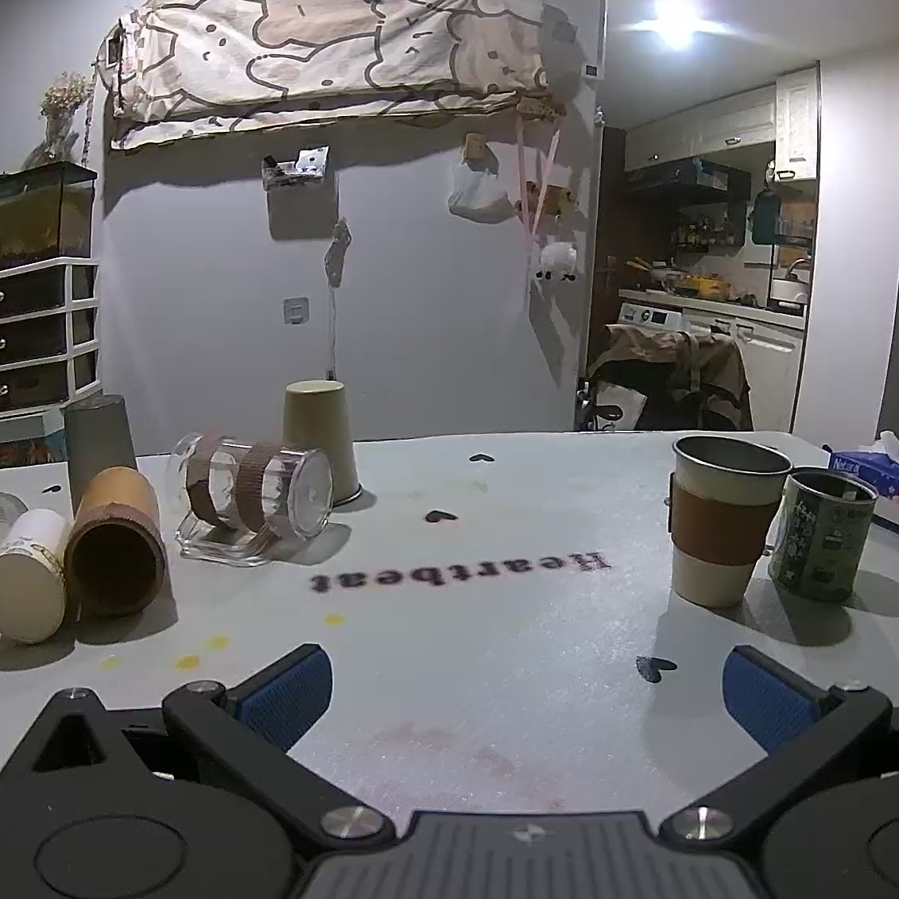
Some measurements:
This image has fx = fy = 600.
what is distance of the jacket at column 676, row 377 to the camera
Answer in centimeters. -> The camera is 141.2 centimeters from the jacket at column 676, row 377.
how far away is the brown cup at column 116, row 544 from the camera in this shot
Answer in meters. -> About 0.337 meters.
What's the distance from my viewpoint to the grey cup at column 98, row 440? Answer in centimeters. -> 40.0 centimeters.
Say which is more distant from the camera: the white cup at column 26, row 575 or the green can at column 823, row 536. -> The green can is more distant.
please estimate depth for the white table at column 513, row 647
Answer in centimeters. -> 33.8 centimeters.
